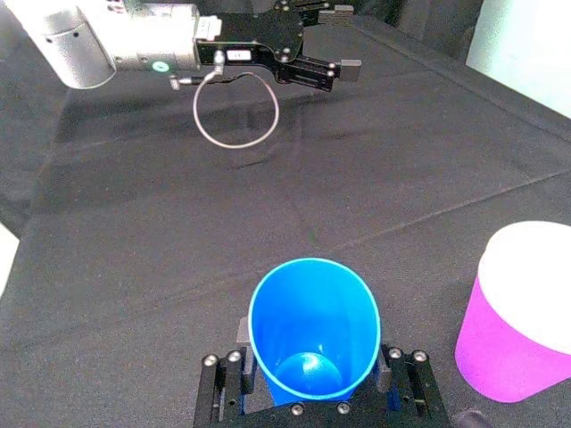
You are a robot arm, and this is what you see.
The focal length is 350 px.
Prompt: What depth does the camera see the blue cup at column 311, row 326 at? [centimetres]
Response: Roughly 19.2 centimetres from the viewpoint.

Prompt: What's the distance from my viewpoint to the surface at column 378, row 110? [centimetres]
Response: Roughly 45.1 centimetres from the viewpoint.

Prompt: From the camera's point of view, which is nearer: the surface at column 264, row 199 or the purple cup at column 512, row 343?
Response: That's the purple cup at column 512, row 343.

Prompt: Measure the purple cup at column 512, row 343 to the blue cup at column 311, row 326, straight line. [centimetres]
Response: Looks like 9.4 centimetres.

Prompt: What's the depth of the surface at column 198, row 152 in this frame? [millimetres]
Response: Somewhere near 407 millimetres.

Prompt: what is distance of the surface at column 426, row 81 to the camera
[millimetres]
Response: 501 millimetres, roughly.

